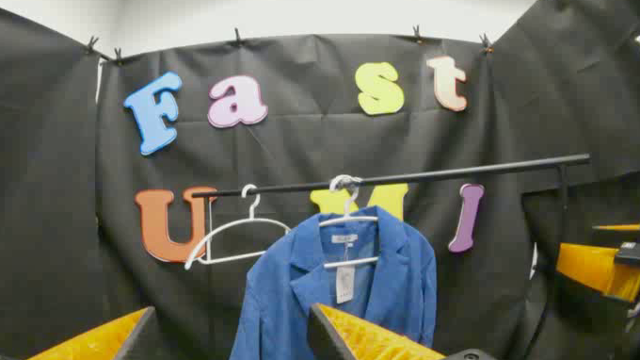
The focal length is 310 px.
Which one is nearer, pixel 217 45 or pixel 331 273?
pixel 331 273

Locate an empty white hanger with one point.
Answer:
[238,239]

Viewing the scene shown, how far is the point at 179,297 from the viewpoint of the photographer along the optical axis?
92.3 centimetres

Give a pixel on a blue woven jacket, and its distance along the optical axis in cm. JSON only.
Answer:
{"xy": [282, 325], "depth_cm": 51.8}

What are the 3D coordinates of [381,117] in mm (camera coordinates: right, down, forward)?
(239, -259, 1092)

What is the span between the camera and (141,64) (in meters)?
1.014

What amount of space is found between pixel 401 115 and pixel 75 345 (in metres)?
1.167

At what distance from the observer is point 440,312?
3.335 ft

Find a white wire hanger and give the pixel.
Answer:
(348, 217)

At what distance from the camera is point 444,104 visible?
43.64 inches

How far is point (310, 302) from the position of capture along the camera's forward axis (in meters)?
0.522

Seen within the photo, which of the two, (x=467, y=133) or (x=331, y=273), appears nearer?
(x=331, y=273)

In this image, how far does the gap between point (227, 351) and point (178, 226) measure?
578mm

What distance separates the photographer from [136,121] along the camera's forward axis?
981mm

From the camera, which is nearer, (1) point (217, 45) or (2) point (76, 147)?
(2) point (76, 147)

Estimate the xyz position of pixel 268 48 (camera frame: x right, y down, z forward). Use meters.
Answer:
(-0.176, -0.599, 1.093)

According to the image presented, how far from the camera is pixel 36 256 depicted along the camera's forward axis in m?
0.574

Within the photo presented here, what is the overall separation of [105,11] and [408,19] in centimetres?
195.3

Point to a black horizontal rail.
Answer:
(389, 176)

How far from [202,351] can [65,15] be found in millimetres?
2189

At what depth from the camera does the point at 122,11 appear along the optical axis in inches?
61.43
